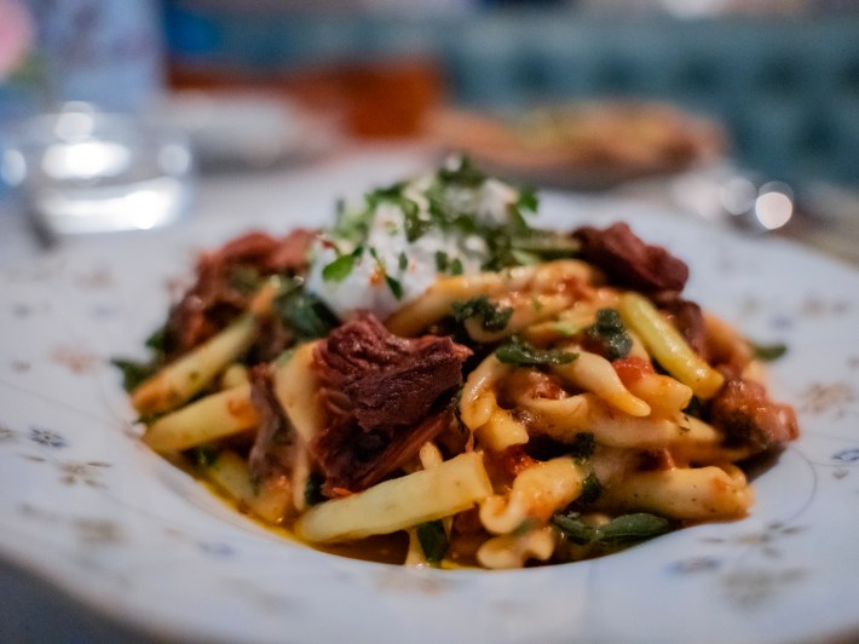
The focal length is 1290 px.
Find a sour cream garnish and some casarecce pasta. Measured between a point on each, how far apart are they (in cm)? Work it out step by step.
Sour cream garnish: at (399, 257), depth ≈ 31.8 cm
Casarecce pasta: at (460, 383), depth ≈ 29.8 cm
Gap across the image ≈ 3.3 cm
Depth gap = 31.8 - 29.8 = 2.0 cm
Distance = √(gap across the image² + depth gap²) = √(3.3² + 2.0²) = 3.9 cm
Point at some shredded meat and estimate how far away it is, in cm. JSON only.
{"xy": [380, 398], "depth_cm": 29.1}
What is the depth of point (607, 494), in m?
0.298
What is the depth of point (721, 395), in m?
0.313
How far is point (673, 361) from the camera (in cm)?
30.8
